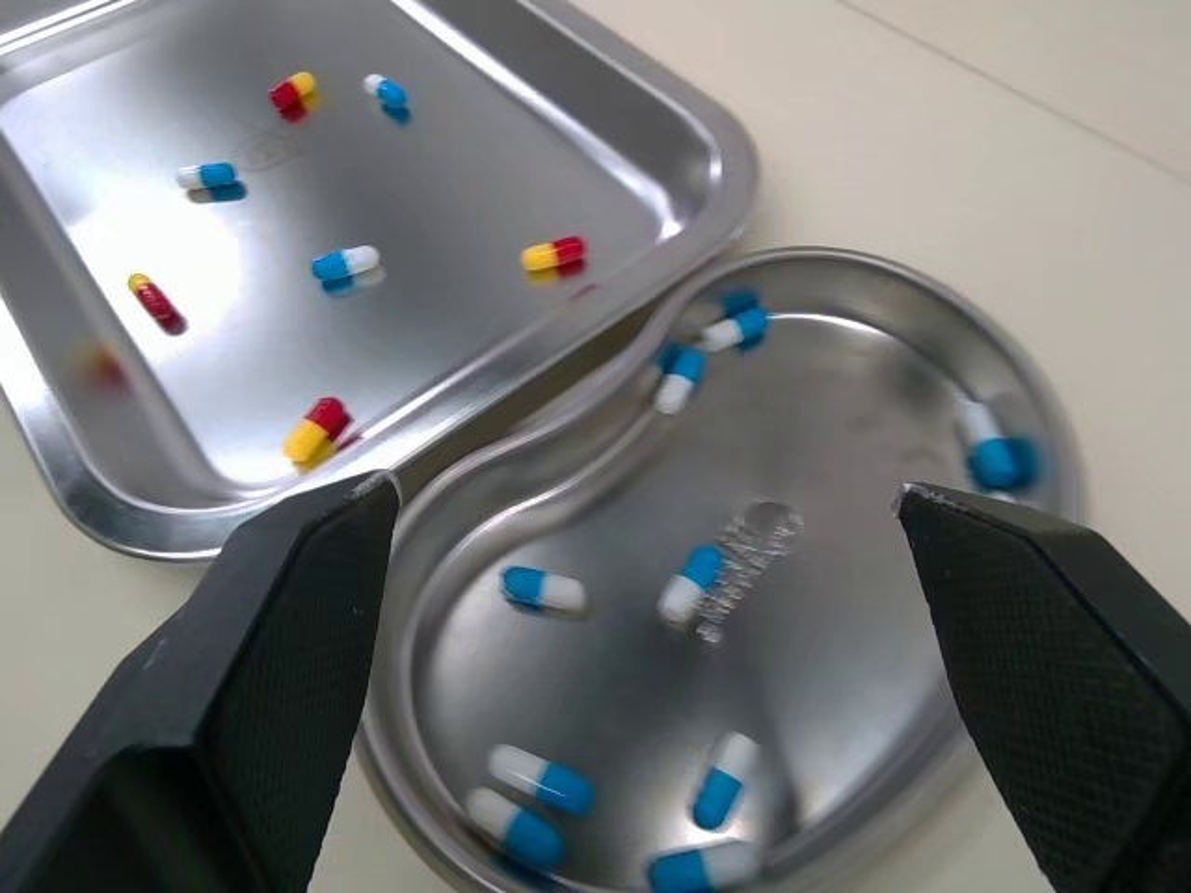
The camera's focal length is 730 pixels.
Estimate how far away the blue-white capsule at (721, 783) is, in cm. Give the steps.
True size ~ 2.1 cm
Opposite edges: (703, 826), (743, 736)
Size in pixels = sqrt((743 - 703)**2 + (826 - 736)**2) = 98 px
Depth = focal length * true size / size in pixels = 730 * 2.1 / 98 = 15.6 cm
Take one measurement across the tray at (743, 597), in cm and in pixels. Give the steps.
True size ~ 17.2 cm
Opposite edges: (421, 849), (1033, 372)
Size in pixels = sqrt((1033 - 421)**2 + (849 - 372)**2) = 776 px
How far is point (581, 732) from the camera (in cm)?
16.0
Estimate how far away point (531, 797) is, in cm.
15.1
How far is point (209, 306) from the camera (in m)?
0.229
